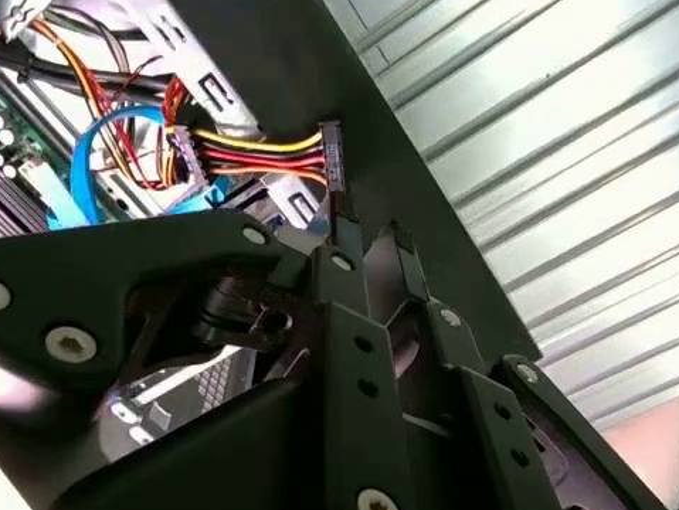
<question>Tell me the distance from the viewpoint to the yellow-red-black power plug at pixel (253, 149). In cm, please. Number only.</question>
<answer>17.6</answer>
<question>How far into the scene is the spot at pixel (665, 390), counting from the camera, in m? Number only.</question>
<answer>0.459</answer>
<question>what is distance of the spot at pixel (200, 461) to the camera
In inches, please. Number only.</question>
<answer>2.6</answer>
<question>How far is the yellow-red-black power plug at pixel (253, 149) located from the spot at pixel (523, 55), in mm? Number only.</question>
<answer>228</answer>
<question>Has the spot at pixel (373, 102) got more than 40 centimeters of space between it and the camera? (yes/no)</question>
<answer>no</answer>
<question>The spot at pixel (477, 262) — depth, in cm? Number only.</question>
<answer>20.1</answer>
